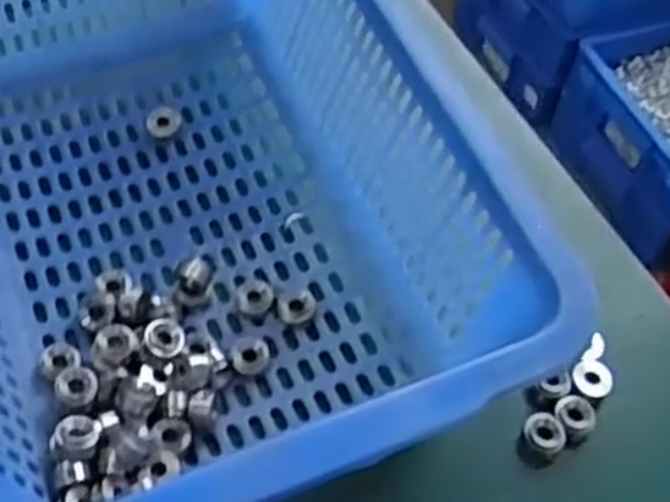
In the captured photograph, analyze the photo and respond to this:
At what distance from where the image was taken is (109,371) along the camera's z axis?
474 millimetres

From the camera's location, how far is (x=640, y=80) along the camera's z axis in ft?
5.119

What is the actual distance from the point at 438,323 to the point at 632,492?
0.120 m

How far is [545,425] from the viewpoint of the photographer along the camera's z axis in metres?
0.489

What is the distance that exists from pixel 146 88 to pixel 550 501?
1.076ft

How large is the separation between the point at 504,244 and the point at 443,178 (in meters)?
0.049

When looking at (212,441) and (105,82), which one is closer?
(212,441)

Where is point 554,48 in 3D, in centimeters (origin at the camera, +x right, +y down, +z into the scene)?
(36.0, -33.6, 159.5)

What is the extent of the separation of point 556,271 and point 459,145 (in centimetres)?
7.7

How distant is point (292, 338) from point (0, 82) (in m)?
0.240

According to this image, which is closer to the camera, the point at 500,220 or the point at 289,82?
the point at 500,220

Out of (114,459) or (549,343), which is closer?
(549,343)

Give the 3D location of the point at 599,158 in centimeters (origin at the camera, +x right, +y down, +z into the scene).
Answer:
(42.6, -15.3, 158.7)

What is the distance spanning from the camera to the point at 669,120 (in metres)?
1.490

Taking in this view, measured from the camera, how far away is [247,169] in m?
0.563

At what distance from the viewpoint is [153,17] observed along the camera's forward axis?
1.949ft

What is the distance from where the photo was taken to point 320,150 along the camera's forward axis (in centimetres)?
56.0

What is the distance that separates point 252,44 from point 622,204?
1.068m

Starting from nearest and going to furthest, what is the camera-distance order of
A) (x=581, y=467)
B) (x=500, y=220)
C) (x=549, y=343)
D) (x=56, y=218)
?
(x=549, y=343), (x=500, y=220), (x=581, y=467), (x=56, y=218)

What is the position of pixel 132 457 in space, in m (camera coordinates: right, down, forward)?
(-0.092, 0.093, 0.442)

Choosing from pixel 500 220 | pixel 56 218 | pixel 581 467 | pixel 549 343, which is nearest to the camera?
pixel 549 343

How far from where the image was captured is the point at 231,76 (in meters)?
0.591

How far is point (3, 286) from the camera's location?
1.598 feet
